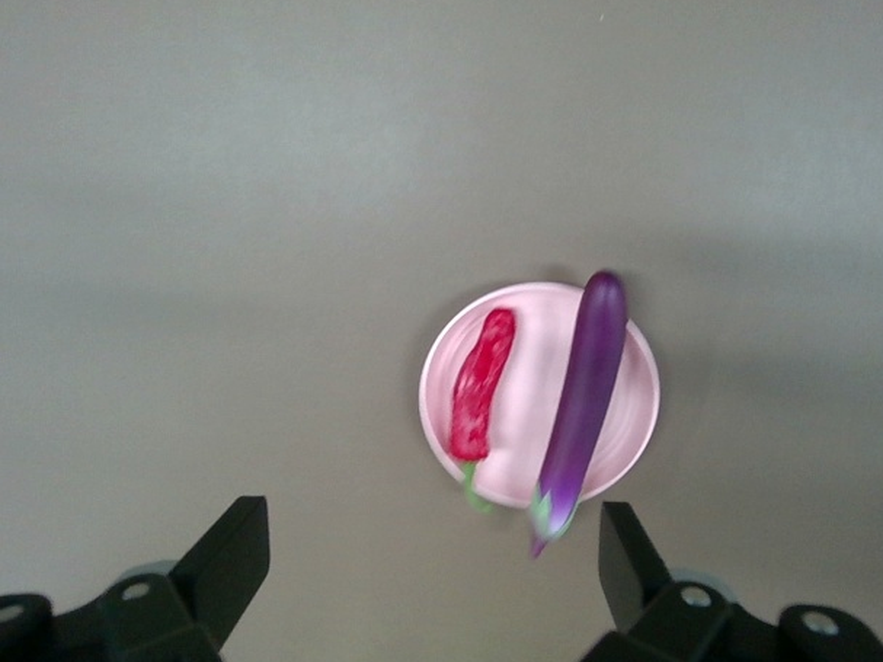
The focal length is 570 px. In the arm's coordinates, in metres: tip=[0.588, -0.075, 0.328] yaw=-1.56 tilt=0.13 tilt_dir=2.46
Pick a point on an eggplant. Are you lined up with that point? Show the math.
Eggplant: at (585, 397)
Spot straight below the gripper: (488, 328)
Error right in the image ≈ 0.074 m
Error up in the image ≈ -0.049 m
Image right, in the arm's axes = (cos(yaw), sin(yaw)) = (cos(-1.56), sin(-1.56)) = (0.011, -1.000)
Image up, in the arm's axes = (-sin(yaw), cos(yaw)) = (1.000, 0.011)
Move = error right × image right + error up × image up = 0.074 × (0.011, -1.000) + (-0.049) × (1.000, 0.011) = (-0.048, -0.075) m
Target = tip + move = (0.588, -0.075) + (-0.048, -0.075) = (0.540, -0.150) m
Distance to move = √((-0.048)² + (-0.075)²) = 0.089 m
Lined up (within 0.02 m)? 0.089 ≥ 0.02, so no
